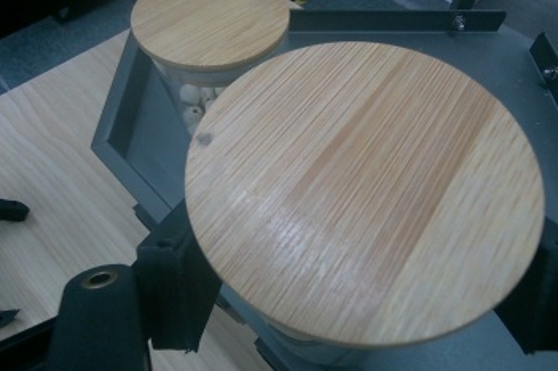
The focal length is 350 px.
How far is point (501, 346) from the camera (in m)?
0.158
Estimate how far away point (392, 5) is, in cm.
162.8
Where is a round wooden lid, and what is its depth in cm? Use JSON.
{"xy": [364, 183], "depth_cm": 5.2}
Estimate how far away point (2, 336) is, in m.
0.260
